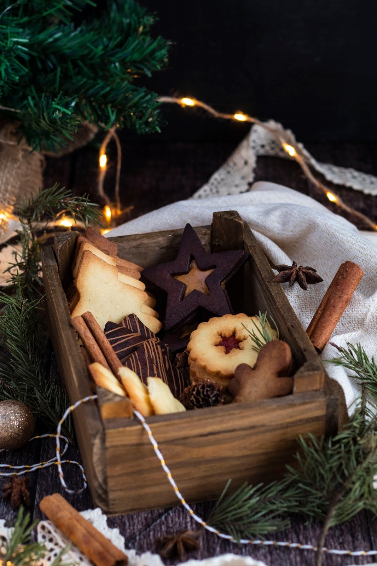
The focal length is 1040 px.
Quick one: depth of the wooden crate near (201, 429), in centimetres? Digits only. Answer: 75.9
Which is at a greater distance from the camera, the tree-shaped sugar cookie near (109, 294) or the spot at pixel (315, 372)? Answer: tree-shaped sugar cookie near (109, 294)
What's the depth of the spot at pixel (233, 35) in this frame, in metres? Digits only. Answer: 1.240
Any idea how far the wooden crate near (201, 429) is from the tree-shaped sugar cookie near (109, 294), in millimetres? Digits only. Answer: 188
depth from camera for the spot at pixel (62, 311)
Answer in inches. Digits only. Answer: 33.4
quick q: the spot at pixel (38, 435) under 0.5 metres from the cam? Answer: nope
